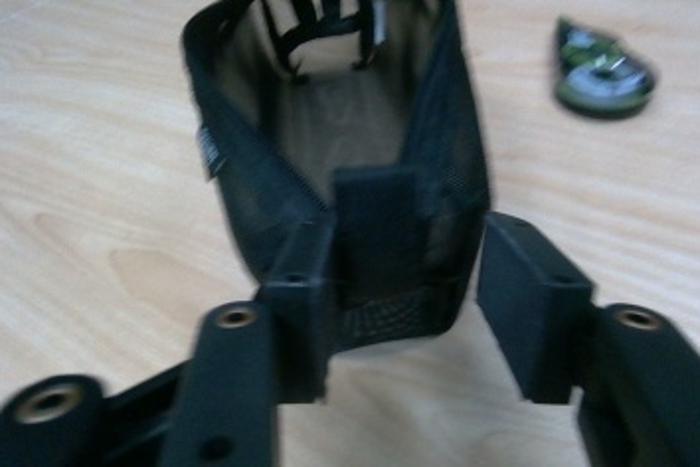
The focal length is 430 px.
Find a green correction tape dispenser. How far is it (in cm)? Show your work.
Pixel: (608, 82)
Edges: (559, 61), (650, 96)
Span in the image = √((650 - 559)² + (96 - 61)²) = 97 px
True span ≈ 5.0 cm
Distance = focal length · true span / span in the image = 430 · 5.0 / 97 = 22.2 cm
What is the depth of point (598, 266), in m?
0.17
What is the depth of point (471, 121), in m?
0.13
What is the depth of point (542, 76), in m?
0.26
